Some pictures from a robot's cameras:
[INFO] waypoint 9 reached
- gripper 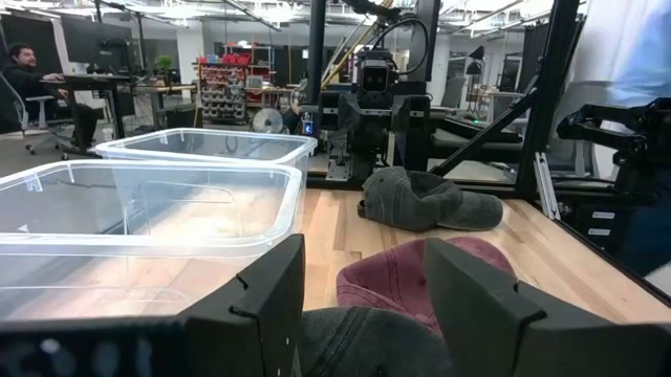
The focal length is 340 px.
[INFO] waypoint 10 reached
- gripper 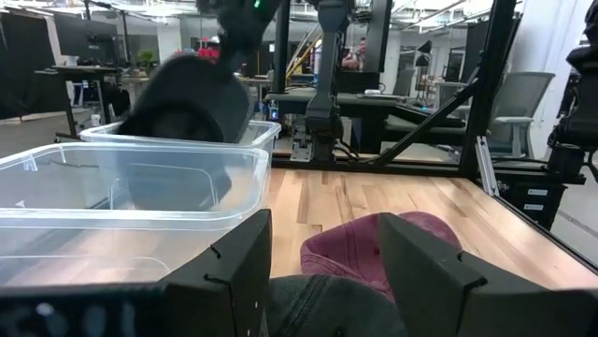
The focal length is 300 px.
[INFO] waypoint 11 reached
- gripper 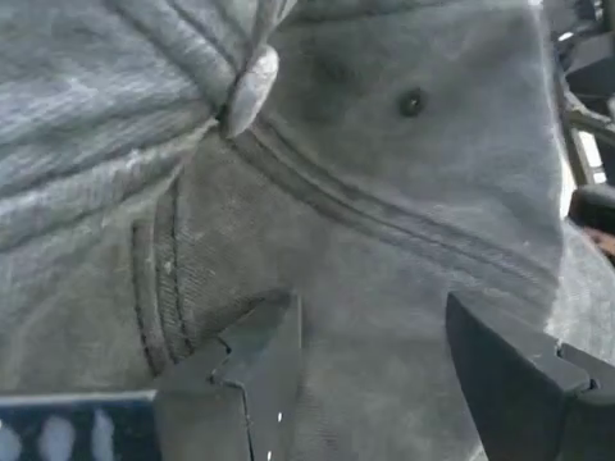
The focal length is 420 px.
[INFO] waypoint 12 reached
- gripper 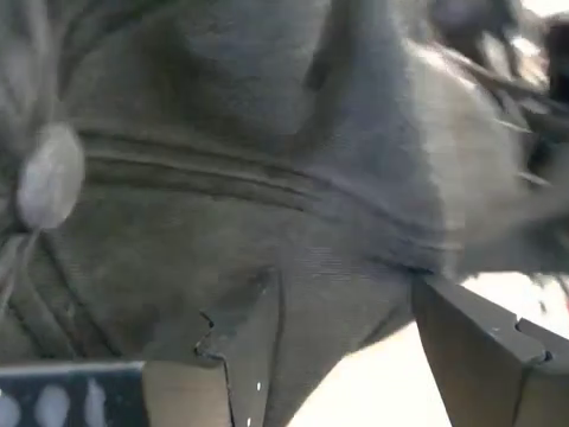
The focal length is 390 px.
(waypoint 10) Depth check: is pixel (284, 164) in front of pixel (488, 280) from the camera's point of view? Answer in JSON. {"value": false}
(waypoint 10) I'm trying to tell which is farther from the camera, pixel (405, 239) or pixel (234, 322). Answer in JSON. {"value": "pixel (405, 239)"}
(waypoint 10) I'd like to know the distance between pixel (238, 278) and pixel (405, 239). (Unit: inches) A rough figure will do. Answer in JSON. {"value_in": 2}
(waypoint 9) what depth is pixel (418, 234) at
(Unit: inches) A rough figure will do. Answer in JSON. {"value_in": 20}
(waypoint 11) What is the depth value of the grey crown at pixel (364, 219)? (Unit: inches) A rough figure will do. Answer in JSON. {"value_in": 5}
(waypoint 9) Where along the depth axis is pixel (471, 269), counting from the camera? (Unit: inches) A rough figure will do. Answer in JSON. {"value_in": 3}
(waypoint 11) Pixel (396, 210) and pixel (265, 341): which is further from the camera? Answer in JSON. {"value": "pixel (396, 210)"}
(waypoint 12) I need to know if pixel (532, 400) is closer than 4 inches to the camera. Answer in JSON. {"value": true}
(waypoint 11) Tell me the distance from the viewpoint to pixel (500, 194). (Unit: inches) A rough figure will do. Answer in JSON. {"value_in": 5}
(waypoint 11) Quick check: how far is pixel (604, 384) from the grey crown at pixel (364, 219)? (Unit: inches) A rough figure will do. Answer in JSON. {"value_in": 3}
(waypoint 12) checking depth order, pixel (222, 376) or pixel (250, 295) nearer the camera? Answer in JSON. {"value": "pixel (222, 376)"}
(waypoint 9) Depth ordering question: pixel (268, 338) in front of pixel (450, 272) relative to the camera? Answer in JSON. {"value": true}
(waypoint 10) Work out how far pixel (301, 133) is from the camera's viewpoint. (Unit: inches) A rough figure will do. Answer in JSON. {"value_in": 30}
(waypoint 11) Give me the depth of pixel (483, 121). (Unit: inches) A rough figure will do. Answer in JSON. {"value_in": 5}
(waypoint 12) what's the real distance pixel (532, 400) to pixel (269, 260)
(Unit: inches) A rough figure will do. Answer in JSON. {"value_in": 3}
